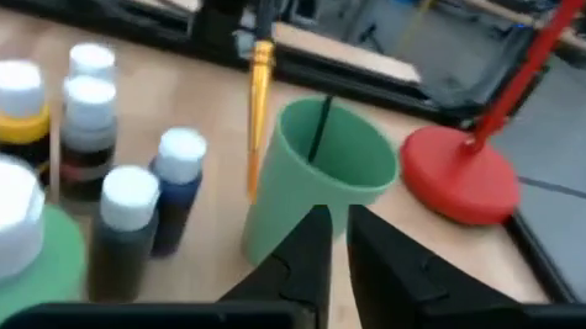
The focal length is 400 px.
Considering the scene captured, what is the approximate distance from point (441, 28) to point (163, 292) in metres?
4.269

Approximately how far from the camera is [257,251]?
29.8 centimetres

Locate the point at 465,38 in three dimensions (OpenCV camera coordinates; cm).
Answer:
(177.7, -129.5, 403.2)

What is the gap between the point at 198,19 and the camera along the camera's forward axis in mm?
455

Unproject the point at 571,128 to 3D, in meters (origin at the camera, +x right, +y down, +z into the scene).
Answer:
(2.455, -0.316, 3.449)

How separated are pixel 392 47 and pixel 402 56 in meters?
0.162

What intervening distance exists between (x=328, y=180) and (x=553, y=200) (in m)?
2.681

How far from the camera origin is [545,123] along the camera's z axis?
3.275 meters

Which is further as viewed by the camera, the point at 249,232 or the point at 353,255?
the point at 249,232

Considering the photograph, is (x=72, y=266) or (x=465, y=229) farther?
(x=465, y=229)

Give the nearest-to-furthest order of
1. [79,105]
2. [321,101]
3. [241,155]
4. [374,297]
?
[374,297] → [79,105] → [321,101] → [241,155]

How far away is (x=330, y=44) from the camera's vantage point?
25.66 inches

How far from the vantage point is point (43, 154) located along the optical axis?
25.4 cm

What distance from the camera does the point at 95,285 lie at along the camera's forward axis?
0.234 metres

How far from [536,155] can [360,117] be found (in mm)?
2983

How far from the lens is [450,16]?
4.476 metres

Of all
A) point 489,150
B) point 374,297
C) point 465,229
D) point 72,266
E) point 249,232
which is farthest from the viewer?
point 489,150

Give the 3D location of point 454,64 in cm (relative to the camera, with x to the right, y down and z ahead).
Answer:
(137.3, -85.0, 334.1)

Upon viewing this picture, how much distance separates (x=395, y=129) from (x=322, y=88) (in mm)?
114

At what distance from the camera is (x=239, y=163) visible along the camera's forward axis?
383 millimetres

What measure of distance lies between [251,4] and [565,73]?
558.5cm

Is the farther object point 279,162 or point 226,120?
point 226,120

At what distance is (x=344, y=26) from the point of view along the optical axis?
9.904 feet
